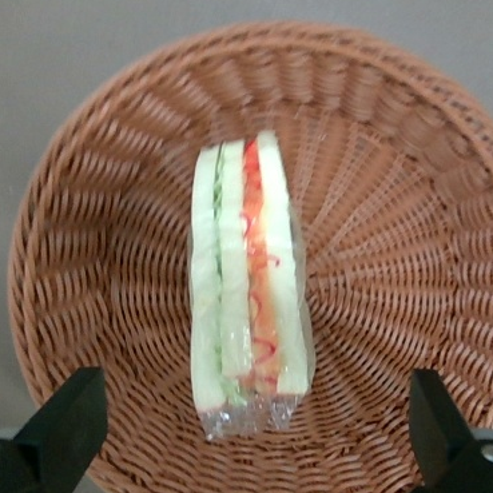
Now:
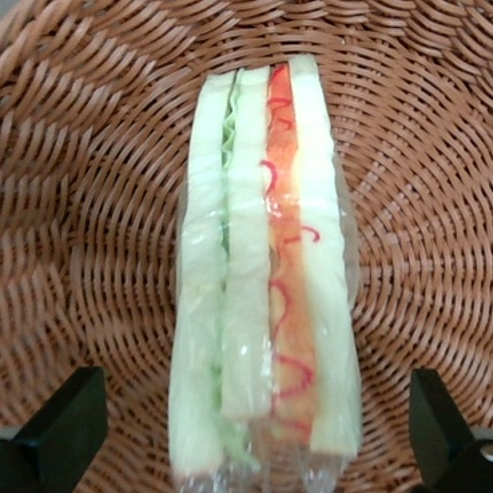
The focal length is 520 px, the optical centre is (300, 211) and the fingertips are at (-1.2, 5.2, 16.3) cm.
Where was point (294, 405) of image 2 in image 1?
[265, 366]
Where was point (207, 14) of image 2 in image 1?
[198, 105]
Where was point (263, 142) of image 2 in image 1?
[241, 199]
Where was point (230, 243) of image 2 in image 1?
[222, 271]
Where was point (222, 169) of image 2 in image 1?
[214, 220]
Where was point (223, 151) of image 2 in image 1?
[215, 207]
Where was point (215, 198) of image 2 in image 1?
[211, 240]
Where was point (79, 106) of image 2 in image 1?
[112, 177]
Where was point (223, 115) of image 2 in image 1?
[213, 181]
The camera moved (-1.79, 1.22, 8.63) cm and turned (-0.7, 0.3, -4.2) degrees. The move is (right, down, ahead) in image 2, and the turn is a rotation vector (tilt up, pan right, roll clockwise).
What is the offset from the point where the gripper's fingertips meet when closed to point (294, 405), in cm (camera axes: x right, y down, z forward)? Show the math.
Same point in image 1: (265, 366)
Lens distortion: small
Corrected for the turn = (265, 366) rotated by (0.7, -0.3, 4.2) degrees = (251, 356)
Disparity in y = 356 − 405 = -49 px
Pixels from centre = 356 − 211 = 145 px
Depth = (focal length × move down − pixels from centre × move ahead) / disparity = (520 × 1.22 − 145 × 8.63) / (-49) = (634.4 − 1251.35) / (-49) = -616.95 / (-49) = 12.6 cm
Right of the camera = (x − centre x) × depth / focal length = (294 − 300) × 12.6 / 520 = -0.1 cm
Down from the camera = (y − centre y) × depth / focal length = (405 − 211) × 12.6 / 520 = 4.7 cm
From the fingertips = (right, down, depth) − fingertips = (-0.1, 4.7, 12.6) − (-1.2, 5.2, 16.3) = (1.1, -0.5, -3.7) cm
Between the fingers? maybe
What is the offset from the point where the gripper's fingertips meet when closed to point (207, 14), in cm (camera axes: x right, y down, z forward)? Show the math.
Same point in image 1: (198, 105)
Lens distortion: small
Corrected for the turn = (198, 105) rotated by (0.7, -0.3, 4.2) degrees = (203, 91)
Disparity in y = 91 − 14 = 77 px
Pixels from centre = 91 − 211 = -120 px
Depth = (focal length × move down − pixels from centre × move ahead) / disparity = (520 × 1.22 − (-120) × 8.63) / 77 = (634.4 − (-1035.6)) / 77 = 1670 / 77 = 21.7 cm
Right of the camera = (x − centre x) × depth / focal length = (207 − 300) × 21.7 / 520 = -3.9 cm
Down from the camera = (y − centre y) × depth / focal length = (14 − 211) × 21.7 / 520 = -8.2 cm
From the fingertips = (right, down, depth) − fingertips = (-3.9, -8.2, 21.7) − (-1.2, 5.2, 16.3) = (-2.7, -13.4, 5.4) cm
Between the fingers? no
